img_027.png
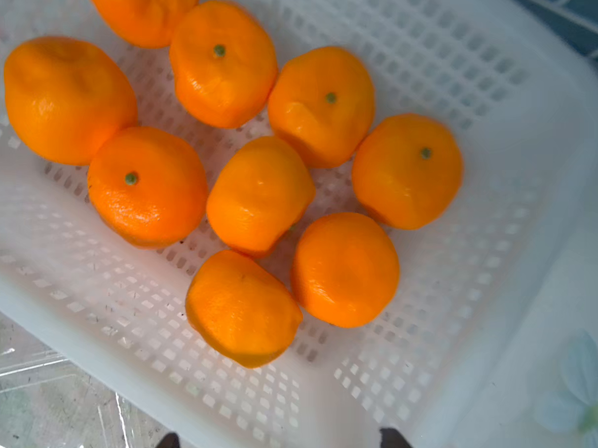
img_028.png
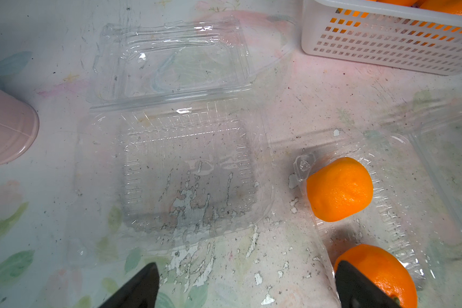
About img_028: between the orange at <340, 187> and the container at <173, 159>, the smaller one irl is the orange.
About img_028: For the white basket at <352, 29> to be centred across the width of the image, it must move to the left.
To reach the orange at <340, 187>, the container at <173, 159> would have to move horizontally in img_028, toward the right.
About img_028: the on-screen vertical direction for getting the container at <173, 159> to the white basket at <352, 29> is up
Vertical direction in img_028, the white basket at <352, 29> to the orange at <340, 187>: down.
